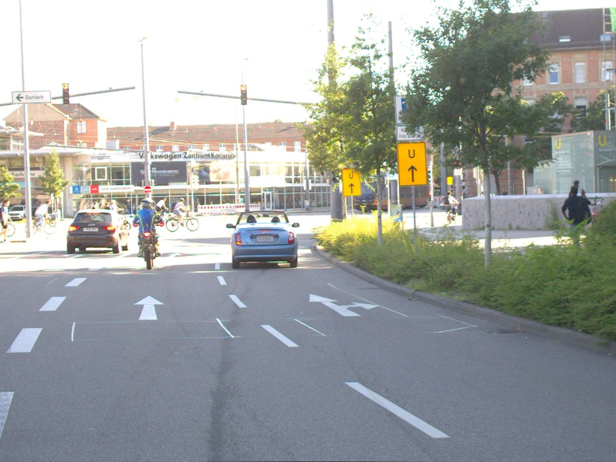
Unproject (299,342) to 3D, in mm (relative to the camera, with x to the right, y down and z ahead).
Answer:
(-99, 1277, 15229)

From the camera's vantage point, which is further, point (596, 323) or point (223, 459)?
point (596, 323)

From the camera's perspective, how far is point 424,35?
20.2 m

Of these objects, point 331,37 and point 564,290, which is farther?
point 331,37

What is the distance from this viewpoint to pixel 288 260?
106ft

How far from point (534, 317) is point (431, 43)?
5.42 metres

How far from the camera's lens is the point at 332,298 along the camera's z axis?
22494 mm

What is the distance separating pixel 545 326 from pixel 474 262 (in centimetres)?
633

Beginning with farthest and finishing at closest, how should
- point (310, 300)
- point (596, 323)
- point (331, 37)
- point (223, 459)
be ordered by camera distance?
point (331, 37) → point (310, 300) → point (596, 323) → point (223, 459)

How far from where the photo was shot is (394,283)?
25.4 m

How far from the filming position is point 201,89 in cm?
5161

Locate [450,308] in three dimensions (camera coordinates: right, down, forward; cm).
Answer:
(217, 117, 2009)

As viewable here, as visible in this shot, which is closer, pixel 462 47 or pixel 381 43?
pixel 462 47

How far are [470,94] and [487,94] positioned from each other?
0.72 meters

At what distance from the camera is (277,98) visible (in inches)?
2048

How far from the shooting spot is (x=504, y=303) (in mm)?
18629

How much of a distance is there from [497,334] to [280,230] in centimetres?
1615

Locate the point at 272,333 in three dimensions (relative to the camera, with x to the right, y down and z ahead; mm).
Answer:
(-443, 1264, 16286)

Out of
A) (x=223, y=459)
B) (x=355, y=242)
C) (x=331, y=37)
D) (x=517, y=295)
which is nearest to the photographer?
(x=223, y=459)

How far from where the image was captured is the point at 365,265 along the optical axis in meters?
30.7

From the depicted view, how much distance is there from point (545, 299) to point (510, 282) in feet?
7.62

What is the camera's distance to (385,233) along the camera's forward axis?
117ft

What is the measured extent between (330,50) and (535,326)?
93.7 feet
